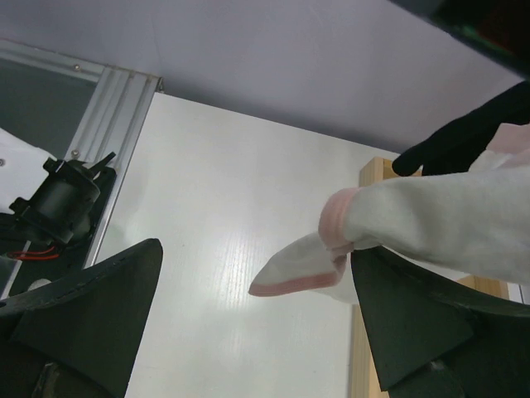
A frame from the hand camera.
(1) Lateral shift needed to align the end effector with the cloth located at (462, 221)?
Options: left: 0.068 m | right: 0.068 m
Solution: right: 0.068 m
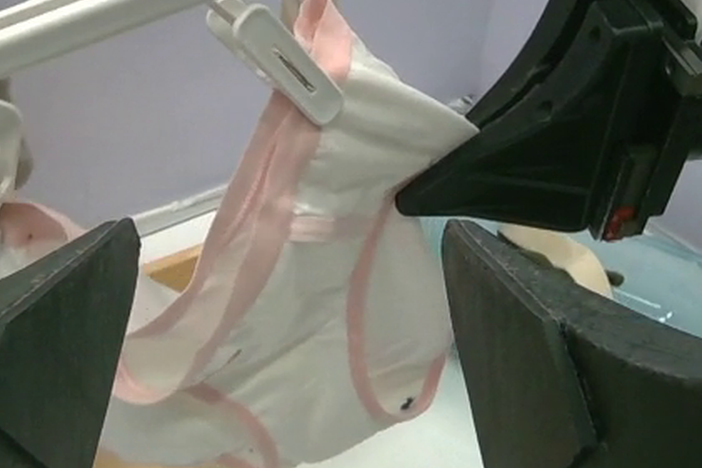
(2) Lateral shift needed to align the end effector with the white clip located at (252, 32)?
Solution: Left: 0.013 m.
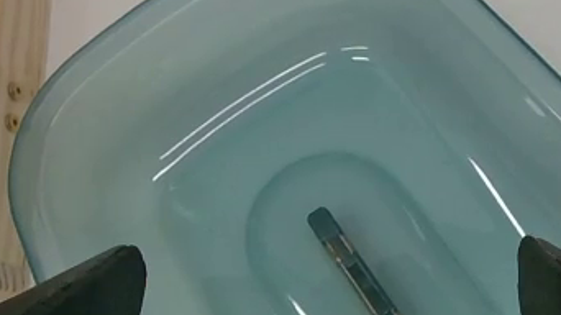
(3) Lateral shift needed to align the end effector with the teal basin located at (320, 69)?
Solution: Left: 0.013 m.
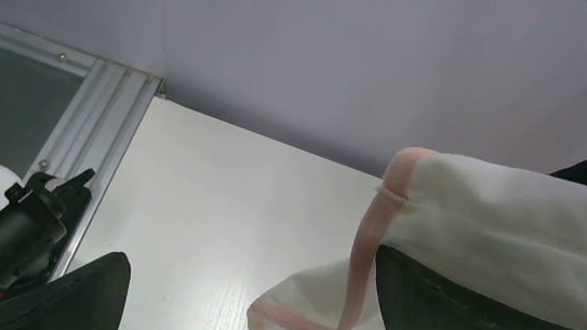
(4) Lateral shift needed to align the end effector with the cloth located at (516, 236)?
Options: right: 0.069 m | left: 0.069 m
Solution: right: 0.069 m
